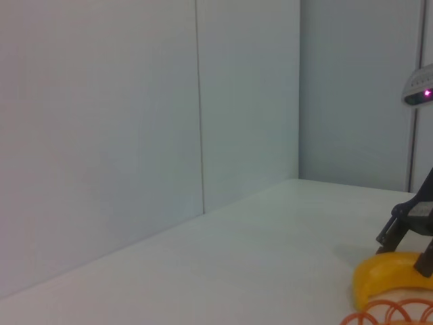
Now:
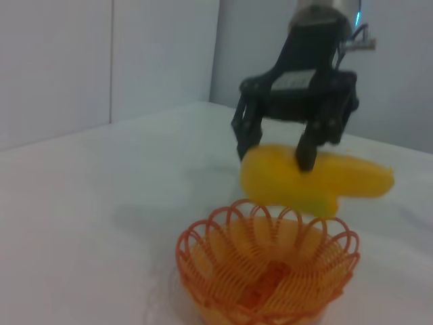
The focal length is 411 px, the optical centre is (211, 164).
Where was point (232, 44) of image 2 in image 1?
[317, 119]
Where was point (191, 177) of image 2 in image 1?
[299, 268]
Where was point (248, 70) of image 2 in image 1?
[338, 143]
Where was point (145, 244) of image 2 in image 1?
out of view
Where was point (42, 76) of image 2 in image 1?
[140, 176]
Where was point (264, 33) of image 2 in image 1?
[351, 104]
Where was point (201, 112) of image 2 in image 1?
[293, 191]
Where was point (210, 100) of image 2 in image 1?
[299, 177]
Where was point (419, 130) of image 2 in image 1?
out of view
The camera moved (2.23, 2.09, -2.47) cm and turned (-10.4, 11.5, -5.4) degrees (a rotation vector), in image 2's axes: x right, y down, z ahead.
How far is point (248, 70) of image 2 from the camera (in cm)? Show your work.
In image 1: (338, 143)
Lens distortion: small
With the camera's turn undone = (338, 143) rotated by (10.4, -11.5, 5.4) degrees = (258, 77)
Parallax in x = 258 - 248 = 10 px
Pixels from centre = 258 - 211 = 47 px
Depth = (focal length × move right - pixels from centre × move ahead) / parallax = (411 × 2.23 - 47 × (-2.47)) / 10 = (916.53 - (-116.09)) / 10 = 1032.62 / 10 = 103.3 cm
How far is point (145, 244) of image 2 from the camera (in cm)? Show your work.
In image 1: out of view, so can't triangulate
Estimated depth ≈ 41.3 cm
